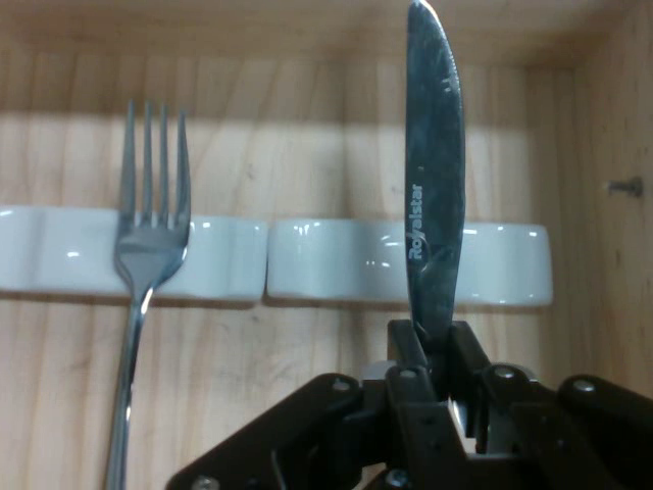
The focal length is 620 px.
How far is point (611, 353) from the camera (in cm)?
23.3
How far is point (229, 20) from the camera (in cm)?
23.4
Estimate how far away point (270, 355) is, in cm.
23.9
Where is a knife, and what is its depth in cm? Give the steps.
Position in the image: (434, 214)
Opposite edges: (405, 177), (463, 177)
Size in pixels = 463 - 405 = 58 px
Physical size ≈ 1.6 cm
Depth = focal length × physical size / size in pixels = 620 × 1.6 / 58 = 17.1 cm
